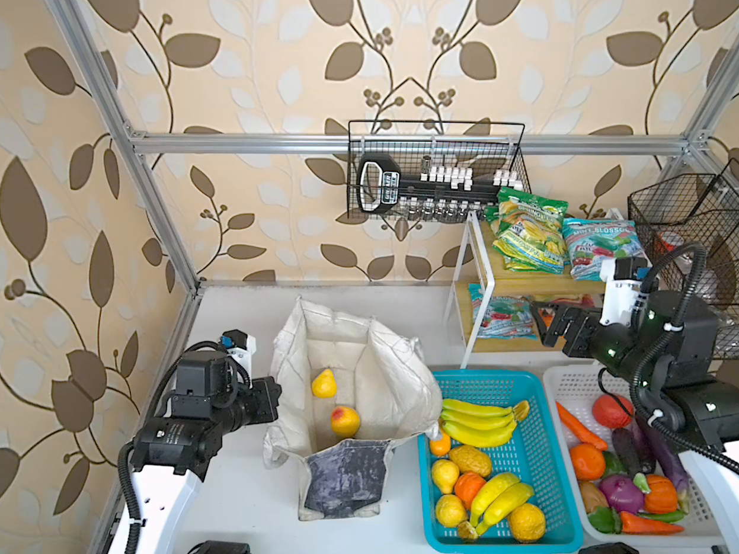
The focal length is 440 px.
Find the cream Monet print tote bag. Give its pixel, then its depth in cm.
(390, 378), 84.7 cm
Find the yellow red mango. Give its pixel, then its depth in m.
(345, 421), 0.906 m
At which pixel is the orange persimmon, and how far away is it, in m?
(468, 485), 0.814 m
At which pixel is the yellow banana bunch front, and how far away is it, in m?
(499, 496), 0.786 m
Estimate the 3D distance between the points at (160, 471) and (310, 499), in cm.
32.4
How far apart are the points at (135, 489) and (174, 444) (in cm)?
5.7
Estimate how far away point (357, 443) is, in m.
0.669
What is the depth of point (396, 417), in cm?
89.0
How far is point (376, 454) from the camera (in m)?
0.704
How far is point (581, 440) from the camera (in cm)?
91.0
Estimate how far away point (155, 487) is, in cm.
46.3
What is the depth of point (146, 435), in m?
0.498
